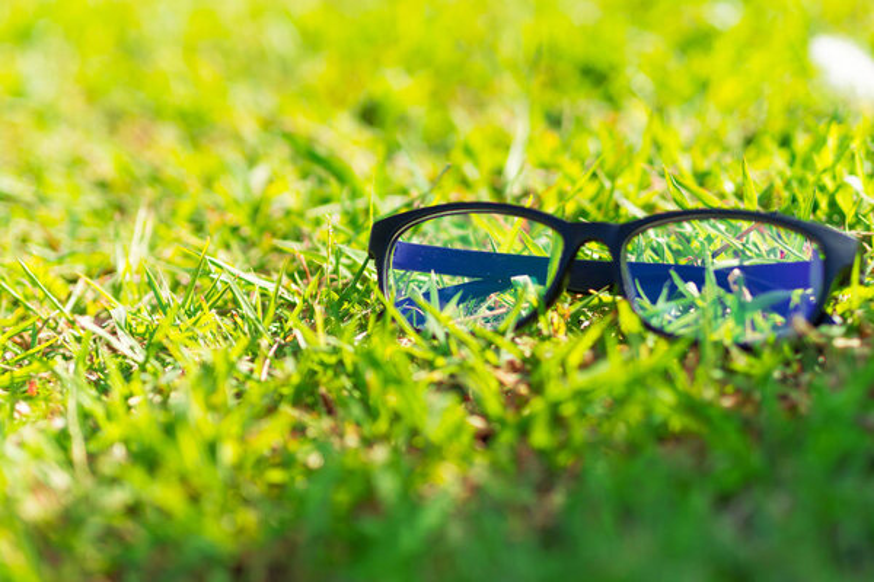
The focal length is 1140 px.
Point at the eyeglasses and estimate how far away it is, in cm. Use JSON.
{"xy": [646, 268], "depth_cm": 32.4}
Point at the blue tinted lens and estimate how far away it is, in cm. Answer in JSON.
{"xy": [472, 269], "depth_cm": 33.4}
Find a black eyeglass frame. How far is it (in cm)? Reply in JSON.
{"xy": [613, 242], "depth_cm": 32.4}
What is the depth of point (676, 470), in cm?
25.7
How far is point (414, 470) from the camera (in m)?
0.27
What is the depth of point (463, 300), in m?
0.33
